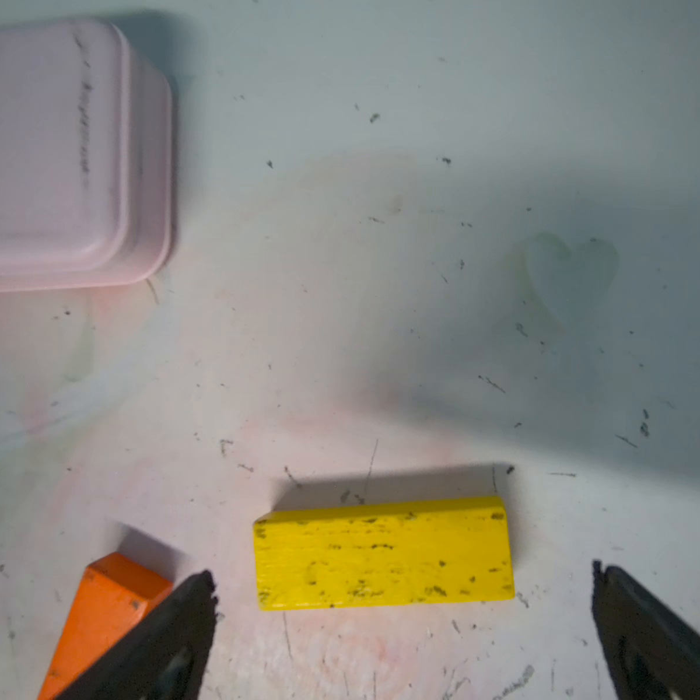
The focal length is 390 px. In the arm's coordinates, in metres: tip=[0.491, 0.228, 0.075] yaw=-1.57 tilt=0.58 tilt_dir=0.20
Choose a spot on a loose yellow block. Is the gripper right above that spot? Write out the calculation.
Loose yellow block: pixel (384, 554)
Where the gripper would land: (412, 533)
Gap right in the image: about -0.010 m
Gap up in the image: about -0.007 m
Image right, in the arm's axes = (cos(yaw), sin(yaw)) = (cos(-1.57), sin(-1.57)) = (0.001, -1.000)
Image up, in the arm's axes = (-sin(yaw), cos(yaw)) = (1.000, 0.001)
Move = gap right * image right + gap up * image up = -0.010 * (0.001, -1.000) + (-0.007) * (1.000, 0.001) = (-0.007, 0.010) m
Target = tip + move = (0.491, 0.228) + (-0.007, 0.010) = (0.484, 0.238) m
Length of the move = sqrt((-0.007)^2 + 0.010^2) = 0.012 m
Lined up (within 0.02 m)? 0.012 < 0.02, so yes
